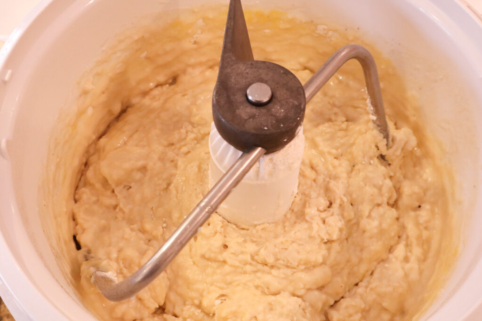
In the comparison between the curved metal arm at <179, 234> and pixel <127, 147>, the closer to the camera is the curved metal arm at <179, 234>.
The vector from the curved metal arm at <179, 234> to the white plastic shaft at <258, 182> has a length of 7.4 cm.
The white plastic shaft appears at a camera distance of 36.8 cm.
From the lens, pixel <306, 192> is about 42.2 cm away.
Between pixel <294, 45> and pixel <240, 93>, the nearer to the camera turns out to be pixel <240, 93>.
